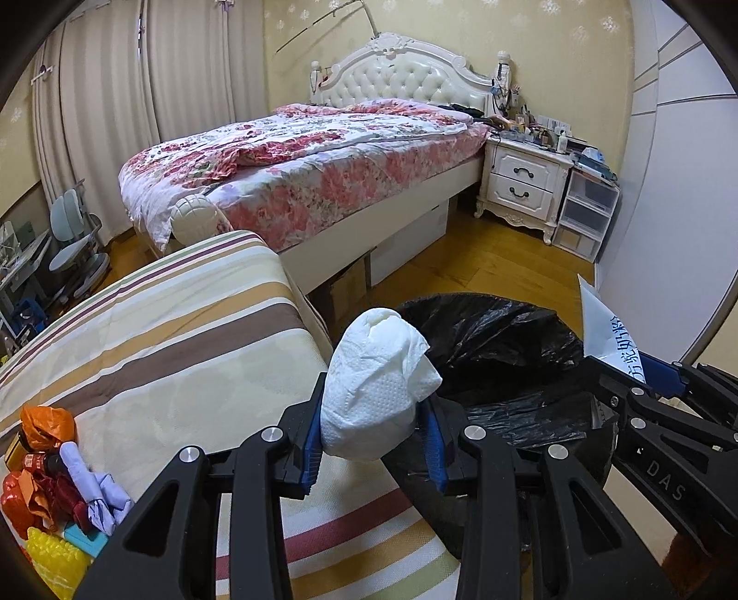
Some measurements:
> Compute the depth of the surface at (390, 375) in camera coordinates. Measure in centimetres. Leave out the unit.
8.5
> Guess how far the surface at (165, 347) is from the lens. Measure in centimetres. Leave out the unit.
17.3
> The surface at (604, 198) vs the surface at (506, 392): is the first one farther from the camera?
yes
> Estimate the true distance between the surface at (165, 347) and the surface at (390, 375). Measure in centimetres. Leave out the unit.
18.6
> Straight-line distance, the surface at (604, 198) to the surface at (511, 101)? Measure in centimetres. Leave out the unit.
89.9
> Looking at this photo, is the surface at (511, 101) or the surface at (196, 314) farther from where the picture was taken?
surface at (511, 101)
